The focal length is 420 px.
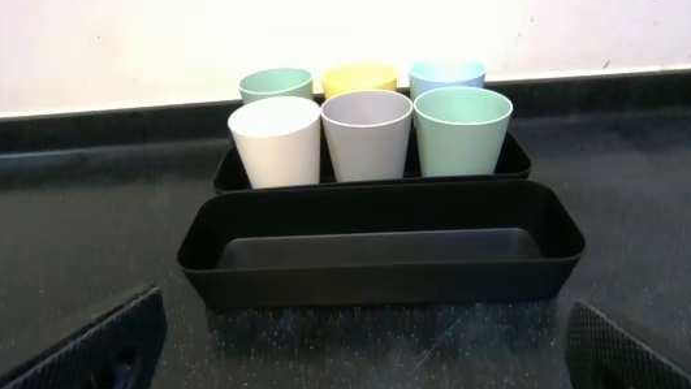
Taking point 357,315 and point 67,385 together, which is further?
point 357,315

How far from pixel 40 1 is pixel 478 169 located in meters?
0.461

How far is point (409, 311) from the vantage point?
0.279 metres

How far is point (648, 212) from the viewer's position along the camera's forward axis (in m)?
0.341

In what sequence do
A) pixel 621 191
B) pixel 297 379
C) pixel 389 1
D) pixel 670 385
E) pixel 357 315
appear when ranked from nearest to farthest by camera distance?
pixel 670 385
pixel 297 379
pixel 357 315
pixel 621 191
pixel 389 1

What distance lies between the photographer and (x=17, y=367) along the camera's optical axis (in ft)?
0.227

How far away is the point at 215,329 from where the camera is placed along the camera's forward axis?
27.9 cm

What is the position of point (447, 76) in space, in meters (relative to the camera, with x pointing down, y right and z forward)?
(-0.115, 0.099, 0.409)

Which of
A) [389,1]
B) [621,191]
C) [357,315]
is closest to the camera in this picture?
[357,315]

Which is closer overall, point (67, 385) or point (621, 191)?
point (67, 385)

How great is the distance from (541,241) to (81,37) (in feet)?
1.609

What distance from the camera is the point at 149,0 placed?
16.69 inches

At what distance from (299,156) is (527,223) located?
18.3 centimetres

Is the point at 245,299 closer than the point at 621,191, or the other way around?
the point at 245,299

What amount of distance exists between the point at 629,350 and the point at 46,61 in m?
0.566

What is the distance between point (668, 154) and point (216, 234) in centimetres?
42.8

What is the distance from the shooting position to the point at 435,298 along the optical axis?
0.279m

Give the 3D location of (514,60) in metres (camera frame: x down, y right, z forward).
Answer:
(-0.146, 0.185, 0.457)

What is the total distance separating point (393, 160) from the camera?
0.334 m

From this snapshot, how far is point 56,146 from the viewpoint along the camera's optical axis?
19.70 inches

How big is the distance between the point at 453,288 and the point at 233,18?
0.347 meters

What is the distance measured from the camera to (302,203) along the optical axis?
32.8cm

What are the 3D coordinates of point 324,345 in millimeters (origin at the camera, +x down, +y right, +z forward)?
(94, -13, 263)
